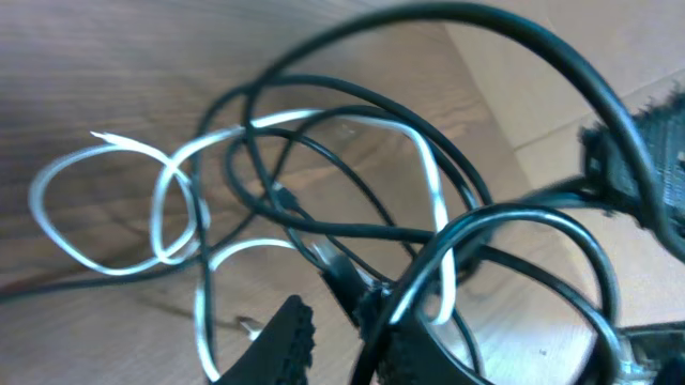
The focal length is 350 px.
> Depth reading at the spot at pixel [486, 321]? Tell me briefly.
Roughly 43.3cm from the viewpoint.
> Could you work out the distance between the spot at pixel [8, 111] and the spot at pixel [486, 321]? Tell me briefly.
48.6cm or so.
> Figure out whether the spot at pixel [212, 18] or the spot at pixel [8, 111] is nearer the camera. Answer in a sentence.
The closer one is the spot at pixel [8, 111].
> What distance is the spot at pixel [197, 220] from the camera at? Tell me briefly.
24.6cm.
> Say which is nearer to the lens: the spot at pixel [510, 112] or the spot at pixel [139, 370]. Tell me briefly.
Should be the spot at pixel [139, 370].
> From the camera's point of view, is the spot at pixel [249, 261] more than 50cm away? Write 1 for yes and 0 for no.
0
